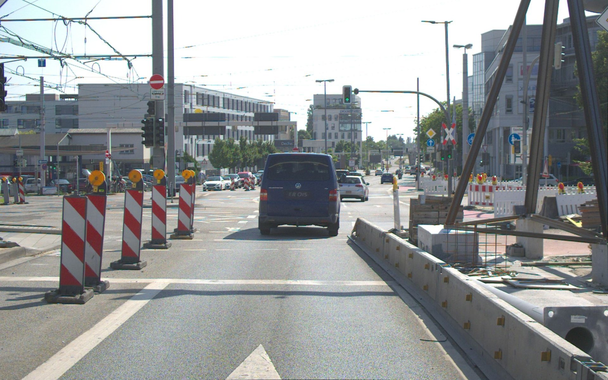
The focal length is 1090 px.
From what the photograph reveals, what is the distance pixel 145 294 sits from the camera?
12966 mm

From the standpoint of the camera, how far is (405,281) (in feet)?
48.5

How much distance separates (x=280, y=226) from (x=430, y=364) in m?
16.9

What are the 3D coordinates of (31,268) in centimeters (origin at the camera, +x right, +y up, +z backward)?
(-405, -121, -1622)

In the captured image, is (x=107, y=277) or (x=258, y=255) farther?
(x=258, y=255)

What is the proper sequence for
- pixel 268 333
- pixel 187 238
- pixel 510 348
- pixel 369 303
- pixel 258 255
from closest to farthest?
pixel 510 348 → pixel 268 333 → pixel 369 303 → pixel 258 255 → pixel 187 238

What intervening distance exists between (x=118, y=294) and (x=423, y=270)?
3.74 metres

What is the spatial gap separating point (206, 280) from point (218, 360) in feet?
20.3

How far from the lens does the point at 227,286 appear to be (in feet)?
46.4

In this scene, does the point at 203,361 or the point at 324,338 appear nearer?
the point at 203,361

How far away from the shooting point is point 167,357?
892cm

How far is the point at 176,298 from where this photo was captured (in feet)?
41.8

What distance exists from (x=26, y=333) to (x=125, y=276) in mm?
5198

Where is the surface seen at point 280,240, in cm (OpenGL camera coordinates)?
(-46, -116, -2332)

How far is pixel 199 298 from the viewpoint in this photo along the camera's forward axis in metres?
13.1

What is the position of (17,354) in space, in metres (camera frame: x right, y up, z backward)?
(-2.35, -1.38, -8.97)

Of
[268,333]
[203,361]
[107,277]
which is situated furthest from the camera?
[107,277]

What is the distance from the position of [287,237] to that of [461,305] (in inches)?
564

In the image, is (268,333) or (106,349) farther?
(268,333)

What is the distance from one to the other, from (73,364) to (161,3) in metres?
34.6

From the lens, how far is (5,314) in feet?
36.8

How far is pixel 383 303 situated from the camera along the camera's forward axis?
12391 millimetres

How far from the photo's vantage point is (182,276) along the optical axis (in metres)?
15.3
